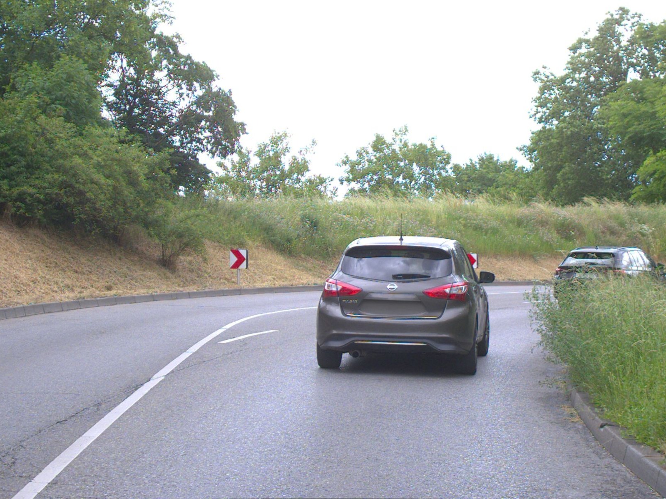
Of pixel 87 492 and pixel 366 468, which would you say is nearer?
pixel 87 492

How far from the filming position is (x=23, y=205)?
32.6 m

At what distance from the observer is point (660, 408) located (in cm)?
991

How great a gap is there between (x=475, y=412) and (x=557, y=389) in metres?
2.22

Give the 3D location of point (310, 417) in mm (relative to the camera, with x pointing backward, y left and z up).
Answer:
(-11710, 185, -1373)

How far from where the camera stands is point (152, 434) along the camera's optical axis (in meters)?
10.5

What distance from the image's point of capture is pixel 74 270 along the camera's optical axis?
105ft

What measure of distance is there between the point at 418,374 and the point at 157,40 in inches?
1048

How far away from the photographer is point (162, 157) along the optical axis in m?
36.9

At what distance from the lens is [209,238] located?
3687 centimetres

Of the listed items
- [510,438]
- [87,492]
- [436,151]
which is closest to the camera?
[87,492]

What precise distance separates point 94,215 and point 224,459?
24068mm

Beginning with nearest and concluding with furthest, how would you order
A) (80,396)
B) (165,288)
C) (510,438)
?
(510,438), (80,396), (165,288)

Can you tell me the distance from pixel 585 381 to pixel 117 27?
93.9 ft

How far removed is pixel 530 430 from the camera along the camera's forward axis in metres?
11.5

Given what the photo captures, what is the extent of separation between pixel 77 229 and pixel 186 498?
2760 cm

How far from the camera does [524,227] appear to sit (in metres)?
56.8

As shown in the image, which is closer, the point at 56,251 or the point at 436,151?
the point at 56,251

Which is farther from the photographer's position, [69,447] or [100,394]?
[100,394]

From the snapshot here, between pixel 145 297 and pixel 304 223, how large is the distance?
17499mm

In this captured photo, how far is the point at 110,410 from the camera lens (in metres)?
11.8

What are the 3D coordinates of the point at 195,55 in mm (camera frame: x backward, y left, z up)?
(-44758, 4320, 6064)

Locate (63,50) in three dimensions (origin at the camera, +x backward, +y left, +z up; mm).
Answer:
(-38473, 7298, 5348)
